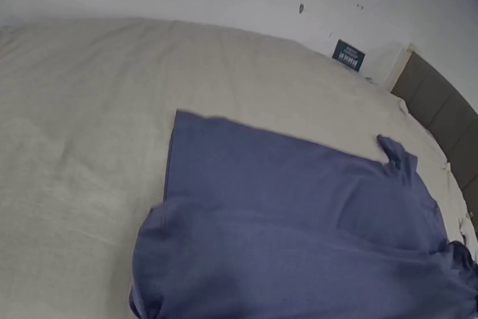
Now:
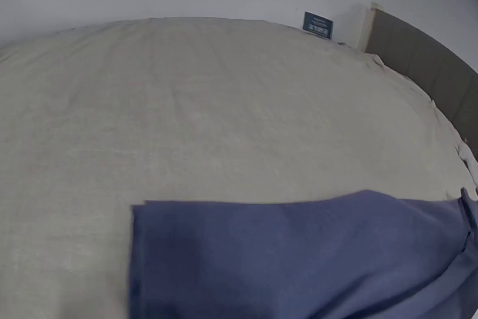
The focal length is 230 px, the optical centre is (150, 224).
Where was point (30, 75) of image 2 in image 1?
[31, 89]
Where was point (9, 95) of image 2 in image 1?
[6, 115]
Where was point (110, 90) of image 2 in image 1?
[109, 142]
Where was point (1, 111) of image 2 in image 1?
out of view
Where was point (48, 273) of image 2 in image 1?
out of view
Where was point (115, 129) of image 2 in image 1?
[106, 206]
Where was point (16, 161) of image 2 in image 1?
[7, 223]
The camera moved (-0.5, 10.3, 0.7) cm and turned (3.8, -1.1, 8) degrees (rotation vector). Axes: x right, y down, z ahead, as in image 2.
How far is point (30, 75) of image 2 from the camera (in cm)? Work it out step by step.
In image 1: (31, 89)
Lens distortion: too large to triangulate
Depth: about 36.0 cm
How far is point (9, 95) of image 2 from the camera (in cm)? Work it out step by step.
In image 1: (6, 115)
Lens distortion: too large to triangulate
Depth: about 31.8 cm
